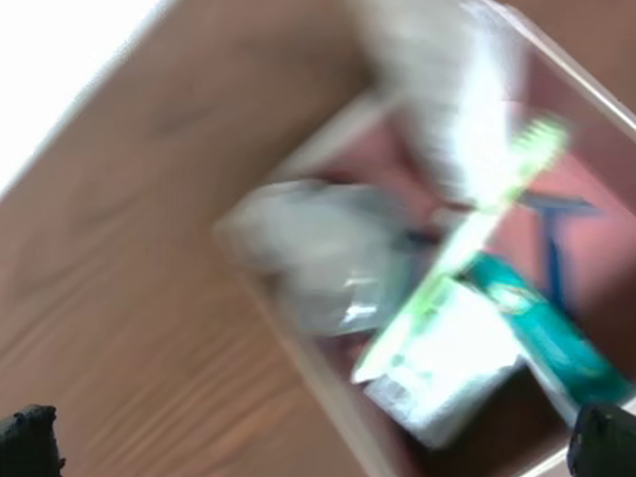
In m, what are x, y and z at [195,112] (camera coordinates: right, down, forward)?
(-0.106, -0.108, 0.460)

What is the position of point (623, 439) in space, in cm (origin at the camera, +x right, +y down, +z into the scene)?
(4.5, 3.0, 8.1)

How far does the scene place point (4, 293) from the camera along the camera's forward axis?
0.490 meters

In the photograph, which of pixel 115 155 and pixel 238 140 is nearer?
pixel 238 140

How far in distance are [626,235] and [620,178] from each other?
3.6 cm

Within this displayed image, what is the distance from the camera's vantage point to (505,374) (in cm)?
30.7

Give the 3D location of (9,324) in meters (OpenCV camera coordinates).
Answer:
(-0.281, 0.078, 0.479)

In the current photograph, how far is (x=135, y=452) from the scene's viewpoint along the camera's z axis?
40.3 centimetres

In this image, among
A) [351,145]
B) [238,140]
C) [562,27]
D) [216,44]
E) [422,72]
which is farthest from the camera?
[216,44]

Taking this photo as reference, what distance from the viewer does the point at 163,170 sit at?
45.7 cm

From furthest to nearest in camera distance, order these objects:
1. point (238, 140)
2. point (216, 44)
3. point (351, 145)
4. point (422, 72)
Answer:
point (216, 44) > point (238, 140) > point (351, 145) > point (422, 72)

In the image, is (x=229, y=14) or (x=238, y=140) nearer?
(x=238, y=140)

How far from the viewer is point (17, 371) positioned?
0.463 m

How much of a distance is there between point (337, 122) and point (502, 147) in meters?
0.155

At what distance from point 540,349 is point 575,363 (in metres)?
0.018

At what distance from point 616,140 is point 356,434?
0.644 feet

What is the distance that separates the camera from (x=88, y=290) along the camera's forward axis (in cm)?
45.6

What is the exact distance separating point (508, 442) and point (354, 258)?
0.517ft

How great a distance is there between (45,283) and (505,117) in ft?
1.334

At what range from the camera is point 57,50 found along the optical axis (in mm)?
463

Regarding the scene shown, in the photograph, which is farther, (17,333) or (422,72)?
(17,333)

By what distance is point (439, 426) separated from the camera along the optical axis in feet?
1.022

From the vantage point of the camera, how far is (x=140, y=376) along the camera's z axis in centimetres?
41.7
